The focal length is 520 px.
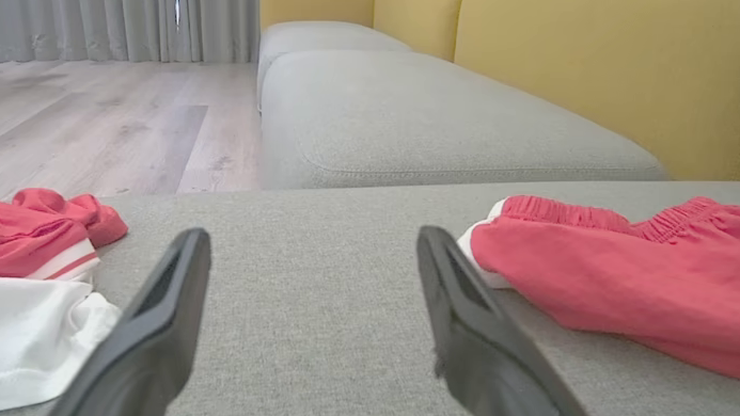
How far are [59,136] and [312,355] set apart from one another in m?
1.952

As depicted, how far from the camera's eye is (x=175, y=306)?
0.082m

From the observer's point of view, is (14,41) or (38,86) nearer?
(38,86)

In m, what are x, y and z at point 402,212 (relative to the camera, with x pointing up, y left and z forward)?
(-0.004, -0.026, 0.439)

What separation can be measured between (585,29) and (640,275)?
923 millimetres

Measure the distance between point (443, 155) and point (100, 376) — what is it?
0.673 metres

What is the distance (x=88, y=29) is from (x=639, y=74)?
11.552 ft

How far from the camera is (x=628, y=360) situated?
28.4cm

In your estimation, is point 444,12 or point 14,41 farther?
point 14,41

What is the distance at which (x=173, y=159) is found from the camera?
1.660 meters

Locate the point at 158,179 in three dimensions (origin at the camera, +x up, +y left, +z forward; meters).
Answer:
(0.084, 0.625, 1.488)

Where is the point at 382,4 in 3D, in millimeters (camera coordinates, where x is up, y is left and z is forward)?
(1010, -61, 2596)

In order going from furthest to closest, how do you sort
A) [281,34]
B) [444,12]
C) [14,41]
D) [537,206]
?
[14,41] > [281,34] > [444,12] > [537,206]

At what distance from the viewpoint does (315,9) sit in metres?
2.764

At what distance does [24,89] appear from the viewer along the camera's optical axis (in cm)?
248.8

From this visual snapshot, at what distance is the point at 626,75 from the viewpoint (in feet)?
3.125

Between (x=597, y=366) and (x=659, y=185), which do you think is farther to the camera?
(x=659, y=185)

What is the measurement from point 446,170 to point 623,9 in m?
0.529

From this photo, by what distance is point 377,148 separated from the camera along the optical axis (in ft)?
2.360

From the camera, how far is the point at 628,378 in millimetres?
273

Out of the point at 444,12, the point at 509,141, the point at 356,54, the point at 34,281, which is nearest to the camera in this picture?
the point at 34,281

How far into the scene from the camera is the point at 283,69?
4.437 ft

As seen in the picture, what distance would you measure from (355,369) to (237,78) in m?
2.985
